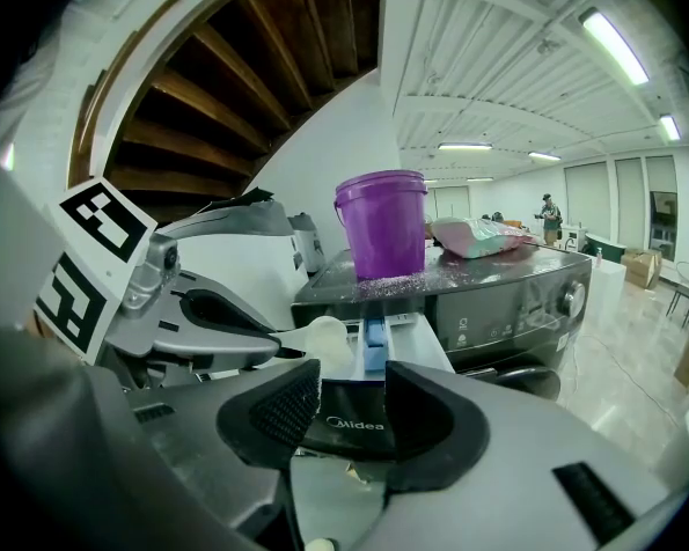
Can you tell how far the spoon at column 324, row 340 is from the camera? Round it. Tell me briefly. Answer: 0.2 m.
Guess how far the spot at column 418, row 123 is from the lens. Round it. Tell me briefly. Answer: 2.3 m from the camera.
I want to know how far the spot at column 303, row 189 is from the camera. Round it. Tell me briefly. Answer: Close to 1.5 m.
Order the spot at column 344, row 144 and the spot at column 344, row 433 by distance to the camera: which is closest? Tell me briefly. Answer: The spot at column 344, row 433 is closest.
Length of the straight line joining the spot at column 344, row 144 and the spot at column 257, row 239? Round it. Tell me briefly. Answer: Approximately 1.5 m.
